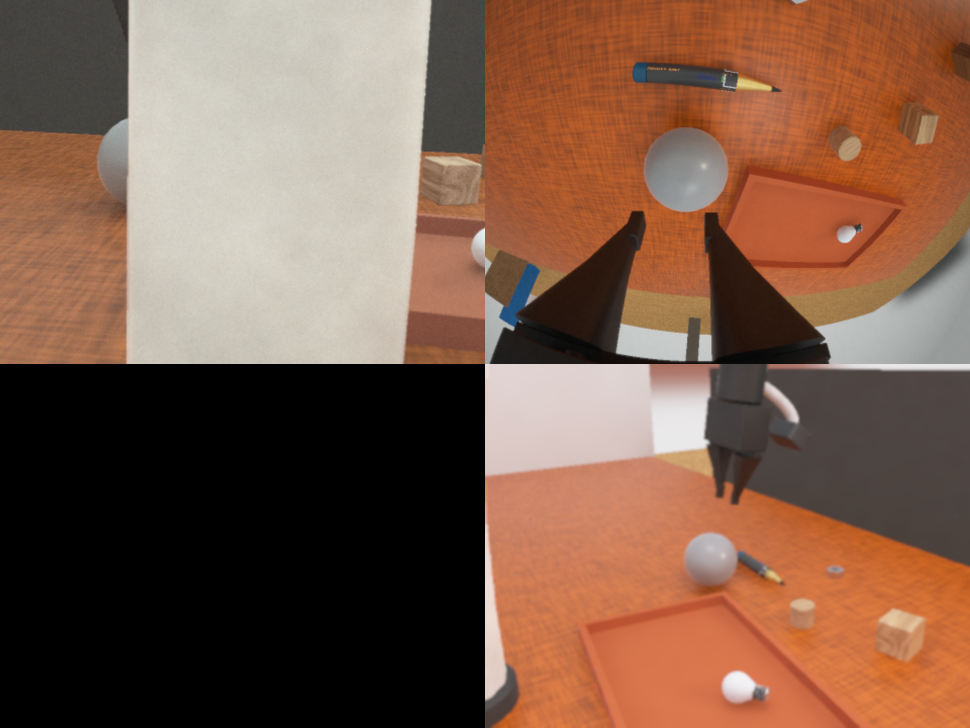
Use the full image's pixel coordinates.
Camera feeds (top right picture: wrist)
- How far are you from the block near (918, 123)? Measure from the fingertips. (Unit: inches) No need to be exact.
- 9 in
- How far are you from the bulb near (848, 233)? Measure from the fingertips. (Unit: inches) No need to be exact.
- 10 in
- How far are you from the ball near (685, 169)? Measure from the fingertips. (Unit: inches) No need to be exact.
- 2 in
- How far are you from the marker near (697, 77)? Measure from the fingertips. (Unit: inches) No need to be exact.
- 4 in
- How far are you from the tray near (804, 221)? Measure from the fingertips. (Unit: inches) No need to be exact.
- 8 in
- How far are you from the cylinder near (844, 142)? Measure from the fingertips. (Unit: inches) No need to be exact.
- 6 in
